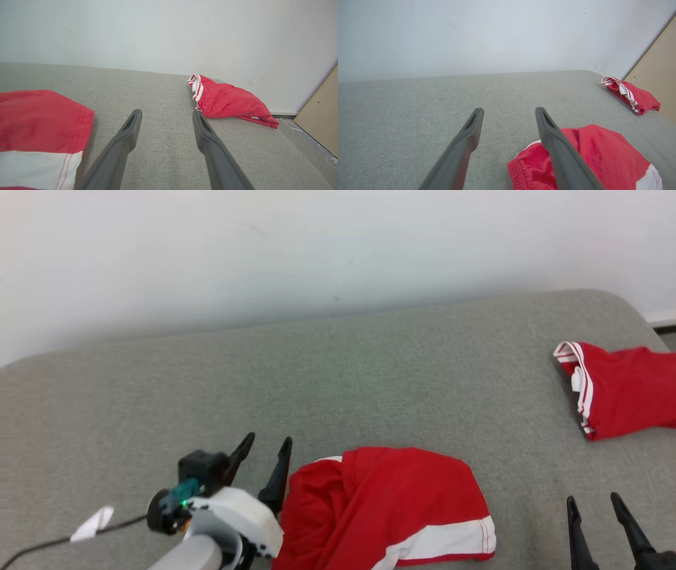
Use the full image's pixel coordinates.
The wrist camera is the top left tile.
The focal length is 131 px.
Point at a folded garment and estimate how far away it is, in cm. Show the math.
Location: (227, 101)
Opposite edges: (194, 93), (275, 119)
Size in the image = √((275 − 194)² + (119 − 93)²) = 85 px
Real size ≈ 19.3 cm
Depth = focal length × real size / size in the image = 131 × 19.3 / 85 = 29.7 cm
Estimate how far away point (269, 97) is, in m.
0.806
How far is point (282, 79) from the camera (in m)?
0.738
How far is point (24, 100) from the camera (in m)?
0.165
